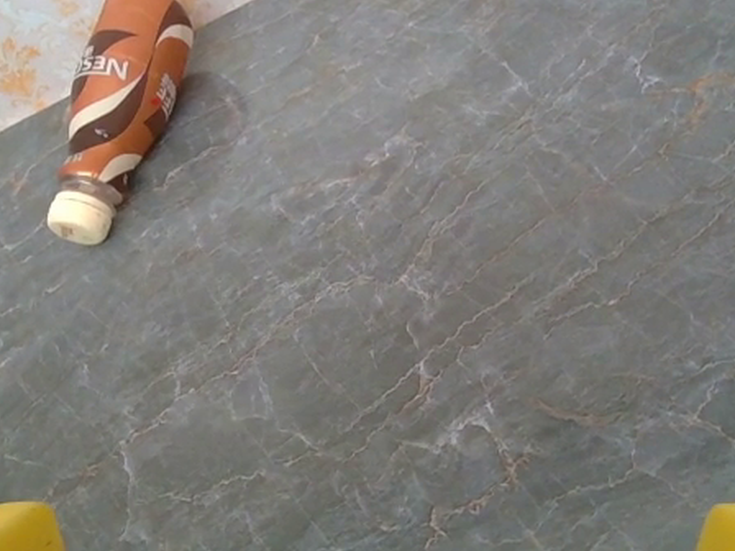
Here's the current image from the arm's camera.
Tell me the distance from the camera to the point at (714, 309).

approx. 22.0 centimeters

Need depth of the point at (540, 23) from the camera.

approx. 33.9 centimeters

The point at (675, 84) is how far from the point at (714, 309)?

approx. 11.6 centimeters

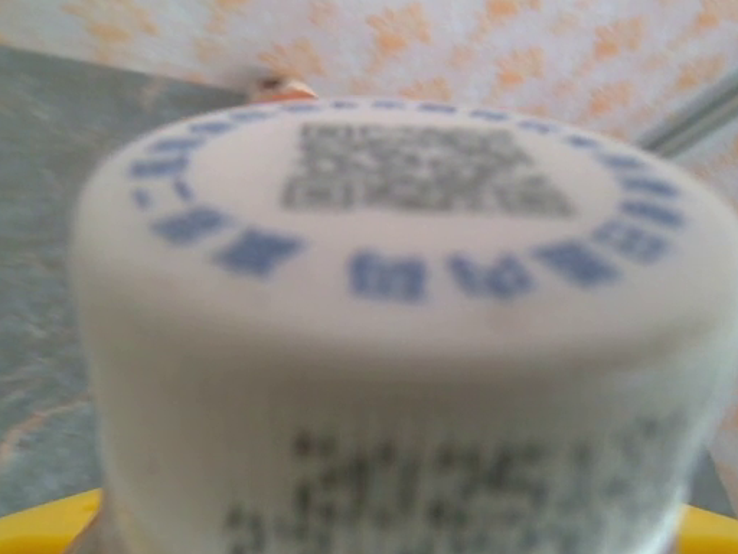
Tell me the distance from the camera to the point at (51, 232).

approx. 35.3 centimeters

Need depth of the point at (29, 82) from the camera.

approx. 38.9 centimeters

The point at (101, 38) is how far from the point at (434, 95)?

approx. 29.9 centimeters

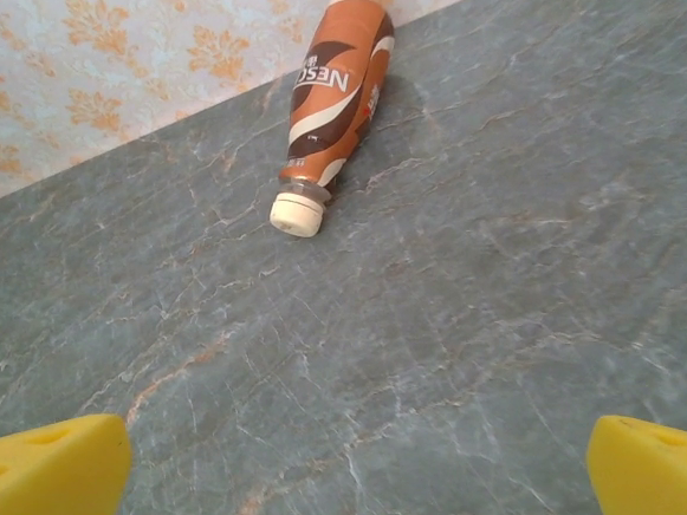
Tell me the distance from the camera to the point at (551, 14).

approx. 31.6 centimeters

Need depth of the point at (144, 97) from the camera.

approx. 43.9 centimeters

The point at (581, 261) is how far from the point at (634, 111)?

approx. 9.9 centimeters

